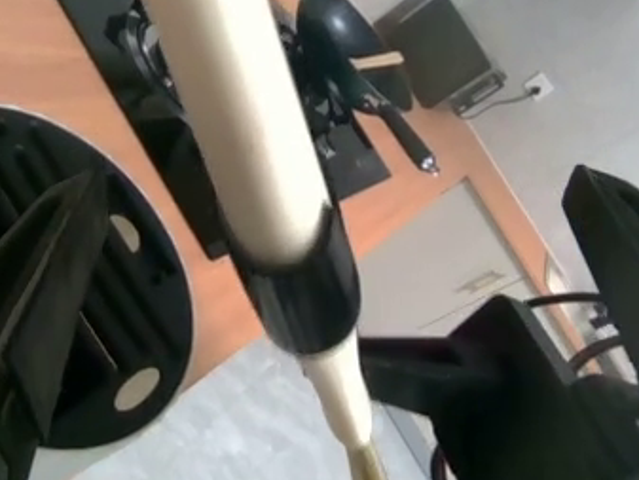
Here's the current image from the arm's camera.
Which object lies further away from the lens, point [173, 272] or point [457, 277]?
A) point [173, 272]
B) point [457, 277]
B)
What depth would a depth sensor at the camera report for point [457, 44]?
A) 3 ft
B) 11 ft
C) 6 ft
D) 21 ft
C)
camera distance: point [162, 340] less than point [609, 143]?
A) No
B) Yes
B)
